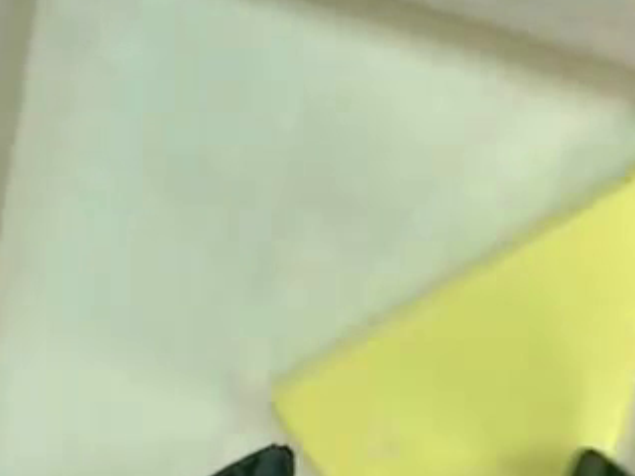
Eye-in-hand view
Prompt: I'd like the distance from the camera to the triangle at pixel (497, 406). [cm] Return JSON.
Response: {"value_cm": 12.8}

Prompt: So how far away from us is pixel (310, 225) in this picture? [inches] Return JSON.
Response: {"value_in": 5.1}

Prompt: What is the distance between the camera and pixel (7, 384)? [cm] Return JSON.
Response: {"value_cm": 13.9}

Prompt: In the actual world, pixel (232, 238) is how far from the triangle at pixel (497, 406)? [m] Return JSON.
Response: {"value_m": 0.045}

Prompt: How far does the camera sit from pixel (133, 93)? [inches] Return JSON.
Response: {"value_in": 5.1}

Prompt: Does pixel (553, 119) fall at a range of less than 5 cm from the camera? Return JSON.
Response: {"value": false}

